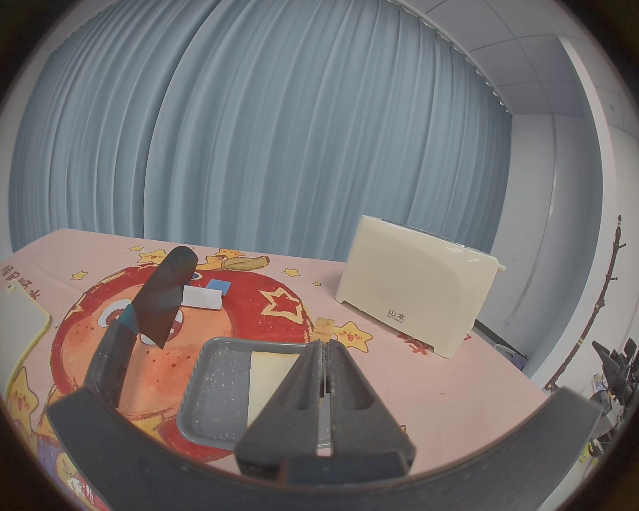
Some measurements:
Could you check which is nearer to the camera, point (344, 336) or point (419, 200)? Answer: point (344, 336)
the camera and point (296, 159) less than 200cm apart? Yes or no? Answer: yes
What's the spatial distance between point (199, 201) and point (344, 336)? Answer: about 95.9cm
What's the as-the-crow-flies distance from point (313, 143) to point (470, 243)? Answer: about 173.5cm
What is the depth value of point (186, 335)? Answer: about 15.6cm
